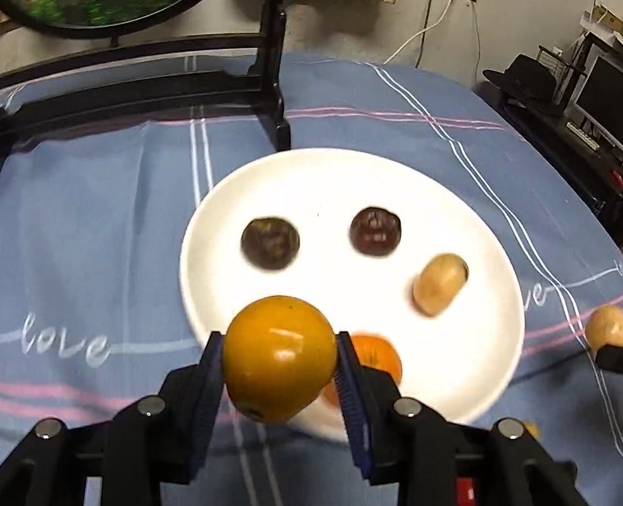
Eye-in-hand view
(1) What's the camera's distance to the point at (74,306) (centimeters)?
Solution: 20.3 cm
(2) depth check: the point at (24,260) vs the point at (412,461), which is farther
Solution: The point at (24,260)
(3) Say the depth of the point at (278,40). I need it in centimeters.
Solution: 33.0 cm
